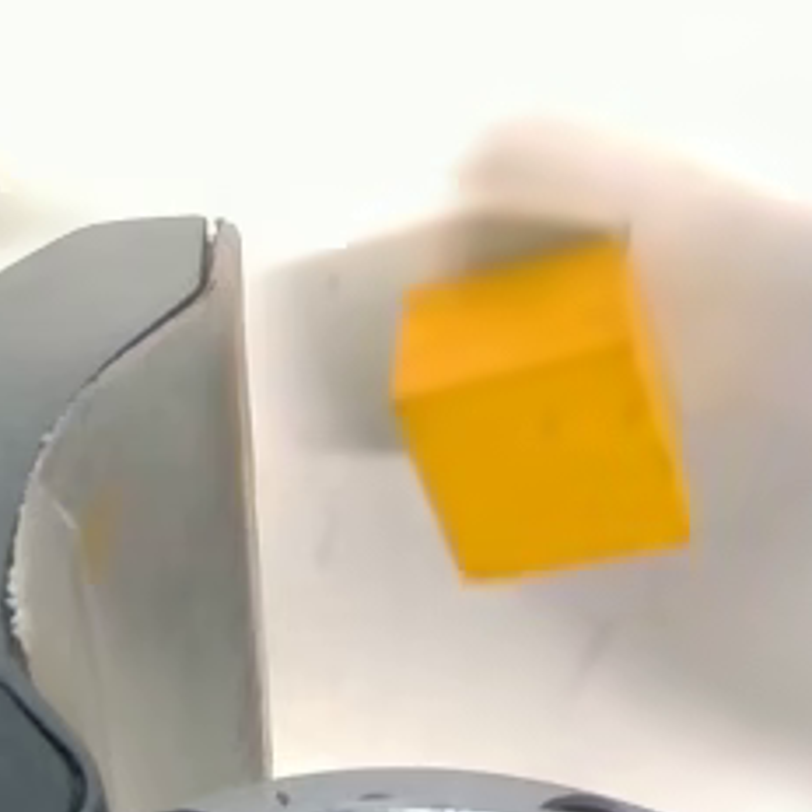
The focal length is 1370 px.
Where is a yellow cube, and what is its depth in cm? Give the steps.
Position in the image: (526, 386)
Endpoints: (499, 271), (573, 566)
Apparent size = √((573 − 499)² + (566 − 271)²) = 304 px
Real size ≈ 5.3 cm
Distance = focal length × real size / apparent size = 1370 × 5.3 / 304 = 23.9 cm
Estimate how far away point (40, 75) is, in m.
0.245
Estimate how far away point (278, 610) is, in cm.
30.3
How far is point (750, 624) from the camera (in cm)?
28.2
